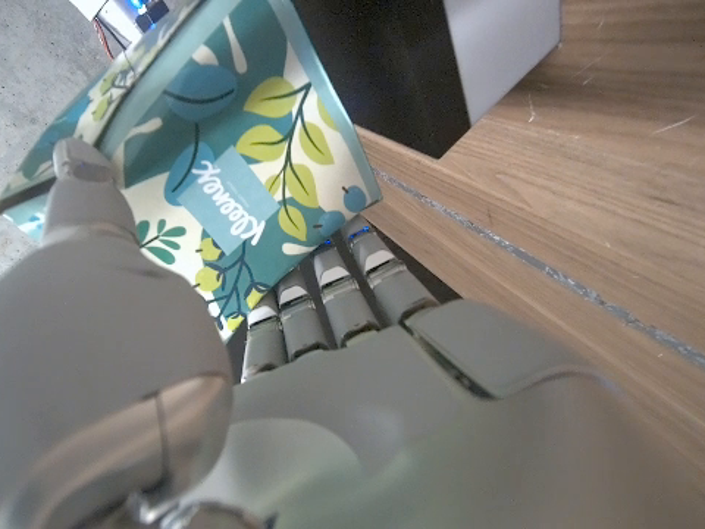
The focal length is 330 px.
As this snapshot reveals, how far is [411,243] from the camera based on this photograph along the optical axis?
67.5 centimetres

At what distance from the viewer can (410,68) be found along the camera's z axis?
0.481 feet

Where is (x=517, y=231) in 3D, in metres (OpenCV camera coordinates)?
(0.155, -0.029, 0.346)

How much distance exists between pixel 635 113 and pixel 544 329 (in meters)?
0.321

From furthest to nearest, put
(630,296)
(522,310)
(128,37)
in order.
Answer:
(522,310)
(128,37)
(630,296)

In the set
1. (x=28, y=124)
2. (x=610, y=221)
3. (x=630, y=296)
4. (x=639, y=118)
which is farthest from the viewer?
(x=28, y=124)

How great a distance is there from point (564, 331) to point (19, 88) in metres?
1.087

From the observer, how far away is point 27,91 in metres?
0.643

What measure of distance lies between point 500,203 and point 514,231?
34 millimetres

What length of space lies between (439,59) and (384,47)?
0.024m

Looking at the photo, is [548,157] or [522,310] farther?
[522,310]

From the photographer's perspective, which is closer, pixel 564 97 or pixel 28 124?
pixel 564 97

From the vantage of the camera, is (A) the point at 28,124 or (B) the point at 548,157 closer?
(B) the point at 548,157

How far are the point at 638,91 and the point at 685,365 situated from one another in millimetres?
219

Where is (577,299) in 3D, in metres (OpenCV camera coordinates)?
(0.207, 0.030, 0.345)

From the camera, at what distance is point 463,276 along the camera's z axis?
0.573 m

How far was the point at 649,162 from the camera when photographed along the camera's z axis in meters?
0.198

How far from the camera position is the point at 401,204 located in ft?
1.864

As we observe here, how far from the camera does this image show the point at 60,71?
0.661m

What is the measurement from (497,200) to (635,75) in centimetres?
16.5

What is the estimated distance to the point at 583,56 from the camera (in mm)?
185

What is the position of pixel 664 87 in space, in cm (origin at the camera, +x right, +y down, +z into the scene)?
(13.4, -7.1, 16.9)

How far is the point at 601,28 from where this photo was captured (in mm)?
170
